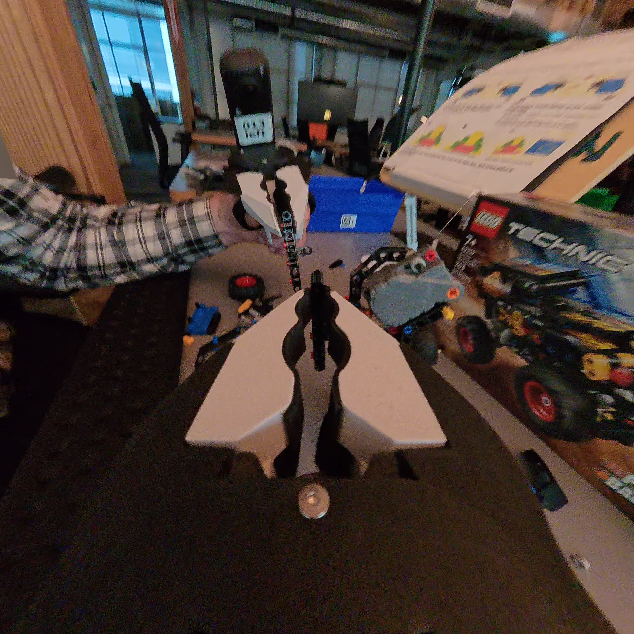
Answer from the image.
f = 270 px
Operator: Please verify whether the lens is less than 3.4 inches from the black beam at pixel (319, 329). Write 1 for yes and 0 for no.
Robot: 0
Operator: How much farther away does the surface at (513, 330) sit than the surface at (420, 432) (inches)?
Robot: Around 7.8 inches, I think.
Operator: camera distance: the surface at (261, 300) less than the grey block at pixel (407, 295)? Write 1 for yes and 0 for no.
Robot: 0
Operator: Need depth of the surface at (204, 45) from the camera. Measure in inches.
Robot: I'd say 191.7 inches.
